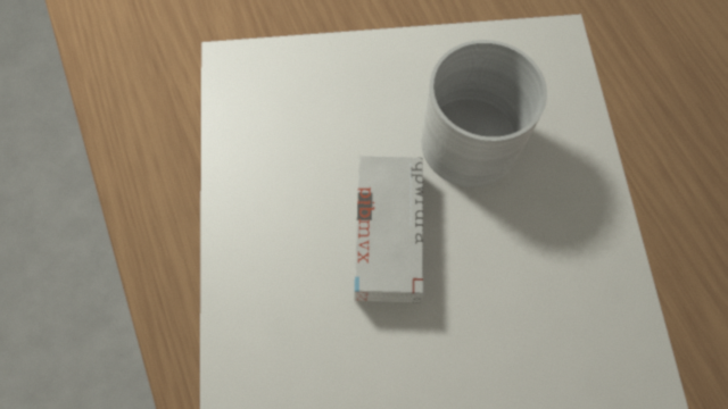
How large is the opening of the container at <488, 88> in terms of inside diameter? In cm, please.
7.1 cm
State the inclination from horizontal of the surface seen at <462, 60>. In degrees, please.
90°
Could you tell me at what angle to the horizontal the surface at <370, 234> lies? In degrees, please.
0°
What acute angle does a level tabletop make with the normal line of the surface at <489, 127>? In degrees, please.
90°
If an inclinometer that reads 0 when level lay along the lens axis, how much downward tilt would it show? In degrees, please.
68°
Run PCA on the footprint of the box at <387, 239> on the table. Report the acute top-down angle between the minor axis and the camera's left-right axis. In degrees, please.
1°
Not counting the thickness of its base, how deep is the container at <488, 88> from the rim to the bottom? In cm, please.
7.0 cm
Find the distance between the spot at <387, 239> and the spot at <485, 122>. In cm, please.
12.8 cm
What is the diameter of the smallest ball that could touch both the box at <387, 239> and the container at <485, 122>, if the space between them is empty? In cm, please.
0.9 cm
